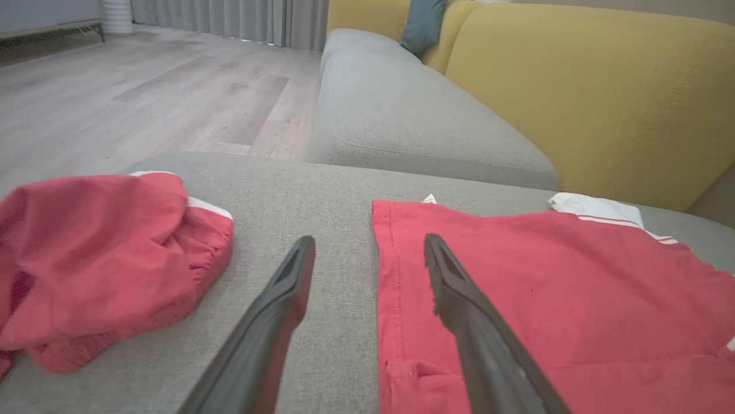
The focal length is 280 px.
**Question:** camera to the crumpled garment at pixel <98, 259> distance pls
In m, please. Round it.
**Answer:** 0.14

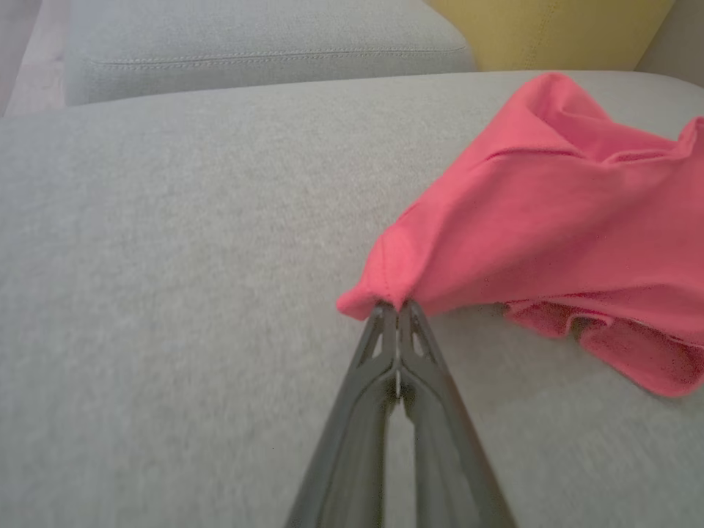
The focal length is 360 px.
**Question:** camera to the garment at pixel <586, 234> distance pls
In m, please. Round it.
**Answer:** 0.12

